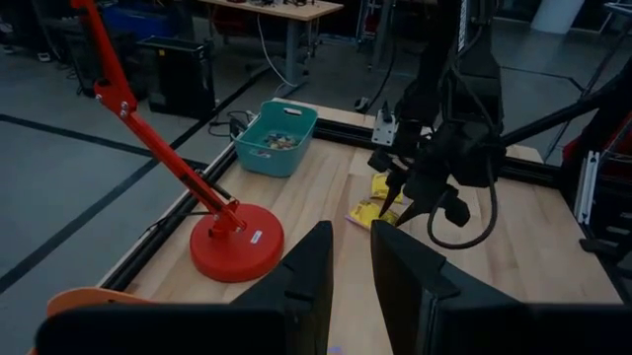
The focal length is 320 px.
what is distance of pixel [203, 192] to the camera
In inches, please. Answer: About 17.4 in
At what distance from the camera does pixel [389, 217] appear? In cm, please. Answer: About 59.0 cm
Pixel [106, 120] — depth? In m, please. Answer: About 2.373 m
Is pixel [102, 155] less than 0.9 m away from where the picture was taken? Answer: No
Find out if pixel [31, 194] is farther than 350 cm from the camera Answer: No
